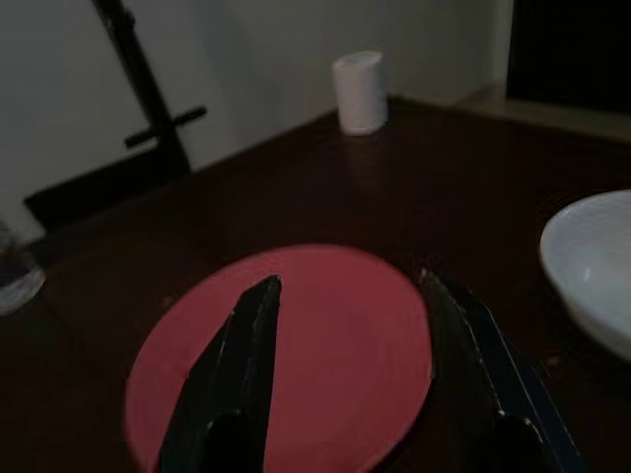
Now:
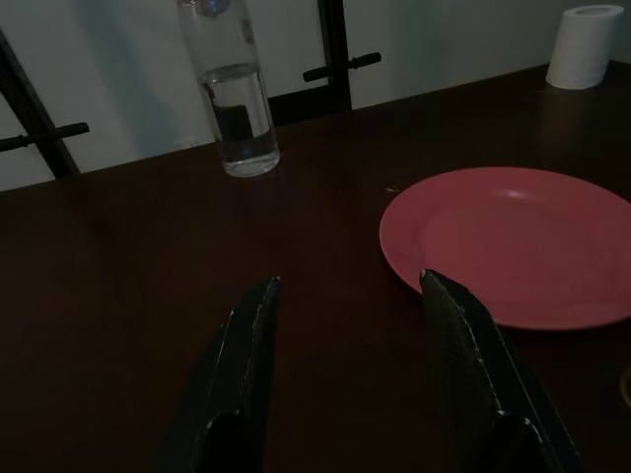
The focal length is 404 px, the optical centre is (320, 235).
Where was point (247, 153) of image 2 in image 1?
out of view
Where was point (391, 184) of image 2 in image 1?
[173, 292]
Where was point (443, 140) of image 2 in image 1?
[233, 219]
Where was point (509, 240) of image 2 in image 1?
[282, 355]
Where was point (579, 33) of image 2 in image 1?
[349, 83]
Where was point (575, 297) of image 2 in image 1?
[341, 428]
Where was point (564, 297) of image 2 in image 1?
[331, 431]
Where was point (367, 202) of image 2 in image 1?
[136, 329]
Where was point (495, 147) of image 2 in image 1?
[285, 218]
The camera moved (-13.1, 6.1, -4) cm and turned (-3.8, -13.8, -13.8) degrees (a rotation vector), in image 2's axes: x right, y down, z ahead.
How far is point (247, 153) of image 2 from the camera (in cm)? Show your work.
In image 1: out of view, so can't triangulate
Estimated depth ≈ 48.3 cm
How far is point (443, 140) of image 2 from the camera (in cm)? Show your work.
In image 1: (233, 219)
Lens distortion: small
Without the rotation = (233, 219) rotated by (3.8, 13.8, 13.8) degrees = (340, 184)
Parallax in x = 340 − 443 = -103 px
Pixels from centre = 340 − 320 = 20 px
Depth = (focal length × move right − pixels from centre × move ahead) / parallax = (404 × (-13.1) − 20 × (-4)) / (-103) = (-5292.4 − (-80)) / (-103) = -5212.4 / (-103) = 50.6 cm
